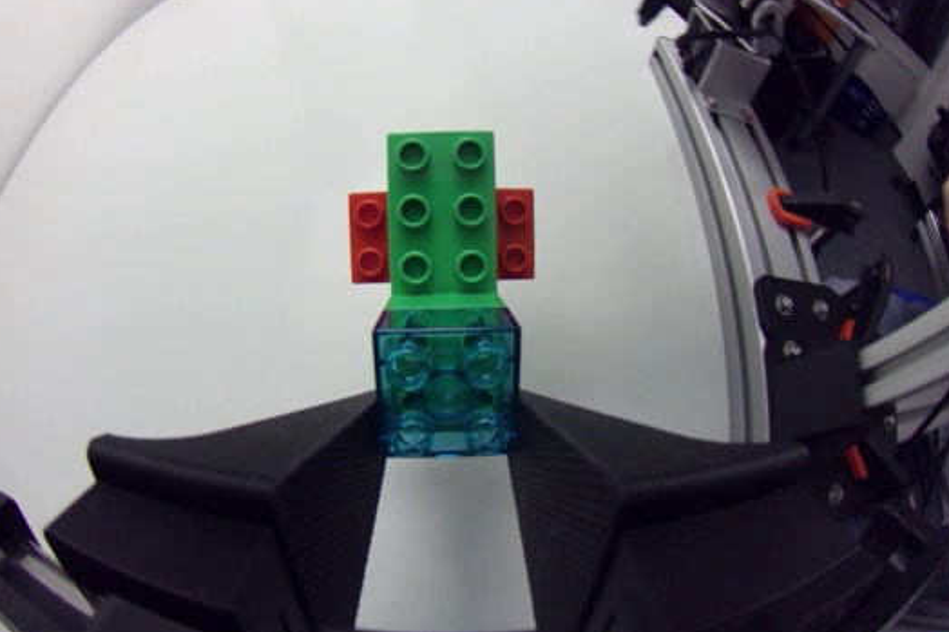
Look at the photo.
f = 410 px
If the items were listed from top to bottom as they appear in the image, would the teal translucent brick at 446,348 come after the green duplo brick at 440,163?
A) yes
B) no
A) yes
If objects were handed over in order from the top of the image to the bottom, which of the teal translucent brick at 446,348 or the green duplo brick at 440,163 would be handed over first?
A) the green duplo brick
B) the teal translucent brick
A) the green duplo brick
